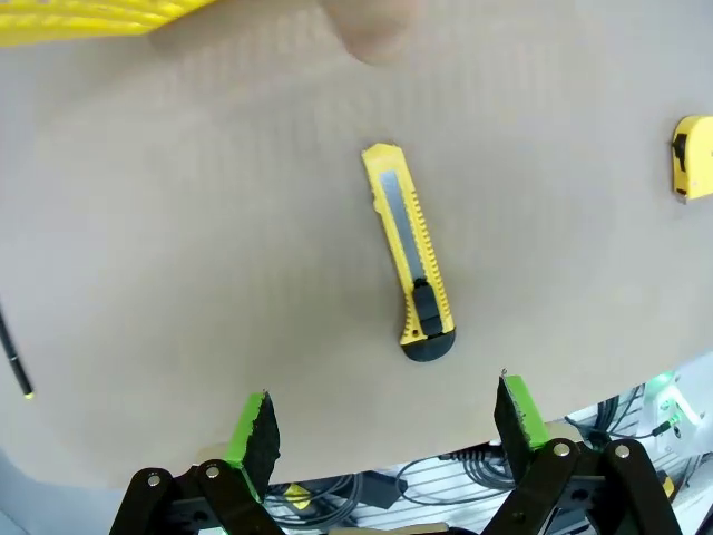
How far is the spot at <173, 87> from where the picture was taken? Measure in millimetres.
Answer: About 212 millimeters
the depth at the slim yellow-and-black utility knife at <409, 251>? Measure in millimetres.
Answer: About 239 millimeters
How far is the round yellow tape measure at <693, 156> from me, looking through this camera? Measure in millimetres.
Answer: About 198 millimeters
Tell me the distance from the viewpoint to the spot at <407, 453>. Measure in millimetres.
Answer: About 309 millimeters
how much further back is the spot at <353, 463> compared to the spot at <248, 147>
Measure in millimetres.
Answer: About 88 millimeters
